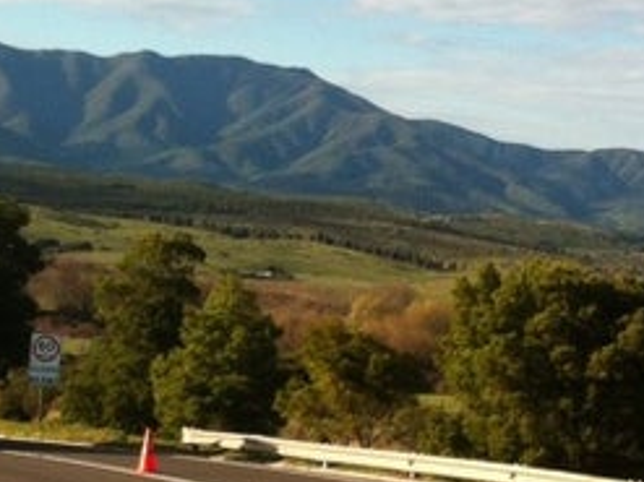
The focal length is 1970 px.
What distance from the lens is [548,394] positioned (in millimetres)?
70774

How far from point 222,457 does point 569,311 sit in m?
30.3

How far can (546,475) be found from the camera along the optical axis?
31.8 meters

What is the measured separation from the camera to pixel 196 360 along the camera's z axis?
73.9 meters

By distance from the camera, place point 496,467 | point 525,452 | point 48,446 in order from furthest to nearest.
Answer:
point 525,452
point 48,446
point 496,467

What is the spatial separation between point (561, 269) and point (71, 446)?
31.9 m

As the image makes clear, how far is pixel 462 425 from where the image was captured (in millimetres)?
73302

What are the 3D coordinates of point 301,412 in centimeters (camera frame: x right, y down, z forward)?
(-84, 693, 7939)

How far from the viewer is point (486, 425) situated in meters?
70.8

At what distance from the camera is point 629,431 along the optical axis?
229 feet

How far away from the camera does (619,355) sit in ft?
230

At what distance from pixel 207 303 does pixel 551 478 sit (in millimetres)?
45287

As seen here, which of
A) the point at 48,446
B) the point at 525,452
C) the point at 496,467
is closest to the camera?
the point at 496,467

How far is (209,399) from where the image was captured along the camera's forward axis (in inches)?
2874

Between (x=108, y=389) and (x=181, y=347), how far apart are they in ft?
12.7

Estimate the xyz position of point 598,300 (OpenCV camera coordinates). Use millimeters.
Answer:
(9949, 2181, 72410)

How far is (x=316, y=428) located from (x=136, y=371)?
7557mm

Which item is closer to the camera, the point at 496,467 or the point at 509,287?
the point at 496,467

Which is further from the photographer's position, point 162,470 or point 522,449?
point 522,449

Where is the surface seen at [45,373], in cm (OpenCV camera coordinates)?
(-682, 329, 4826)

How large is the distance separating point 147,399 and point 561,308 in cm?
1718

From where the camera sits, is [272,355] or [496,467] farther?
[272,355]

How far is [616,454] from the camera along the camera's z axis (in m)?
69.0
